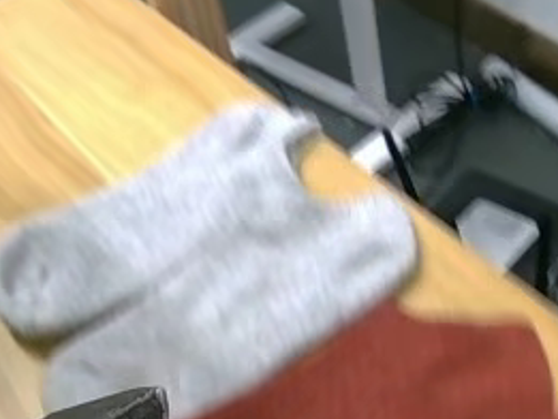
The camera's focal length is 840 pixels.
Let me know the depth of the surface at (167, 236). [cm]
42.1
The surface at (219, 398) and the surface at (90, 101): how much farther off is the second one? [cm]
17.2
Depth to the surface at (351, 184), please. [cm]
43.4
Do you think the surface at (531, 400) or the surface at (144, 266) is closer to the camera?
surface at (531, 400)
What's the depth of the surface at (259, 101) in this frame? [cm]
49.0
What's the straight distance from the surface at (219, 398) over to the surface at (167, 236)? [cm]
10.0
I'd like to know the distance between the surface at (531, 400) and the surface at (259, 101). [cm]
24.2
